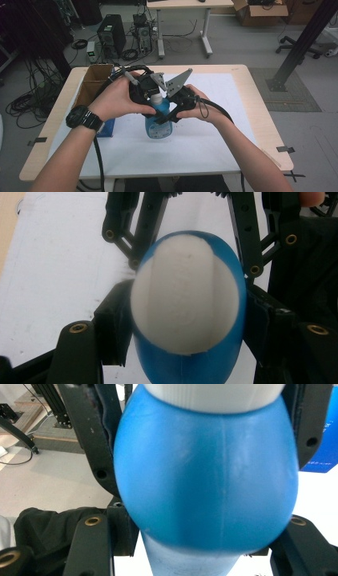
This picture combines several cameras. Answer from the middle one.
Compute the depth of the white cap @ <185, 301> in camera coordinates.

It's 0.07 m away.

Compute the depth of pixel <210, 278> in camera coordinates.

It's 0.07 m away.

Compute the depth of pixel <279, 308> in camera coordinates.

It's 0.07 m away.

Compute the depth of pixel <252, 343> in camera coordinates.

It's 0.09 m away.

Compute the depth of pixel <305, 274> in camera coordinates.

It's 0.38 m away.

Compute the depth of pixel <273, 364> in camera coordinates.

It's 0.08 m away.

